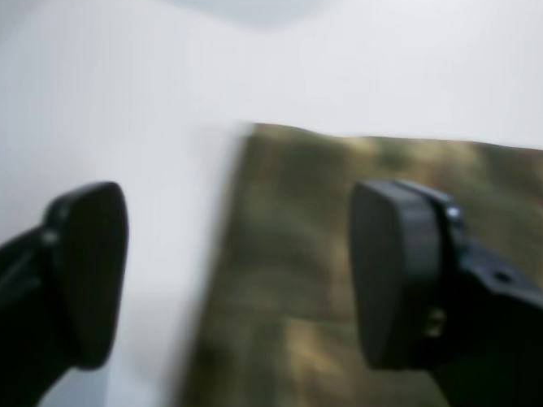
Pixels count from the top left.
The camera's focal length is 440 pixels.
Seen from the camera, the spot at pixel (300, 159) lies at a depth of 22.7 centimetres.
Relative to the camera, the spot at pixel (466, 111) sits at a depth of 23.2 centimetres.
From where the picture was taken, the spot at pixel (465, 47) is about 24.3 centimetres away.
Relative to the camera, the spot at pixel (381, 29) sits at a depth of 25.2 centimetres.
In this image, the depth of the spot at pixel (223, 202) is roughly 22.6 centimetres.
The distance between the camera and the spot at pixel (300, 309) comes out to 20.2 centimetres.
